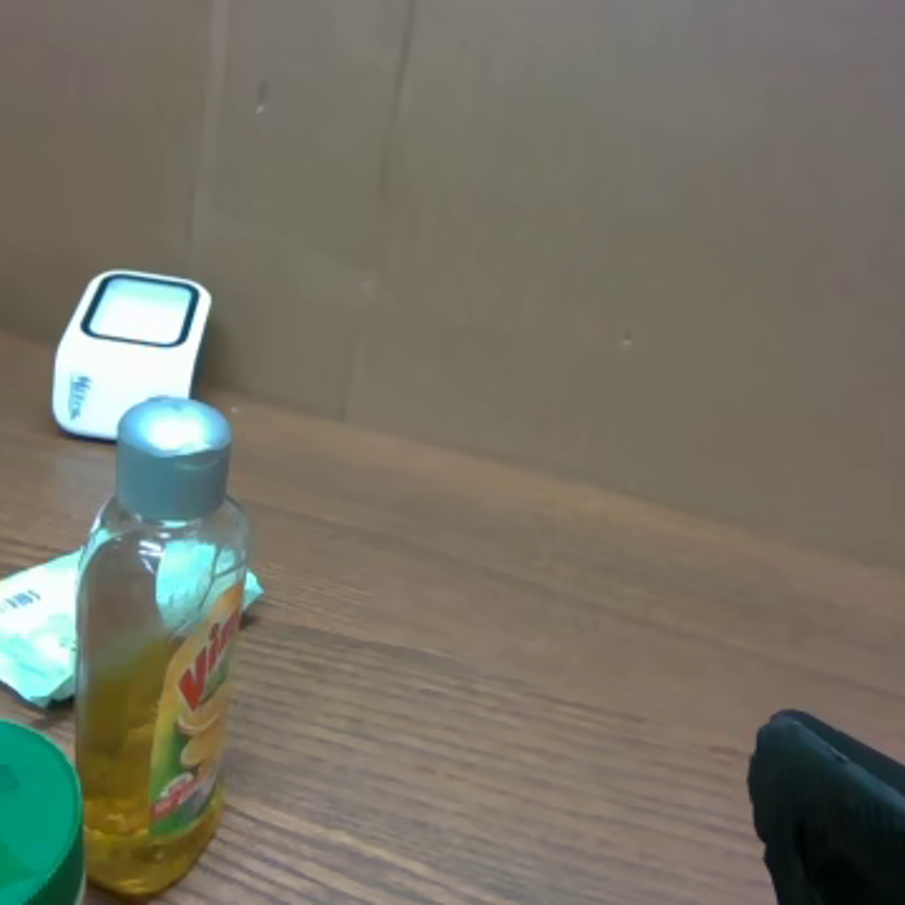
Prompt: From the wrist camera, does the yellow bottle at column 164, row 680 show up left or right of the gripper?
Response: left

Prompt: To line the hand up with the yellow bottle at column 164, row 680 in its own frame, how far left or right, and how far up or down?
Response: 0.057 m left, 0.086 m down

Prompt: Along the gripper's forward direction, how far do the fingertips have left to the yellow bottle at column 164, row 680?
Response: approximately 0.112 m

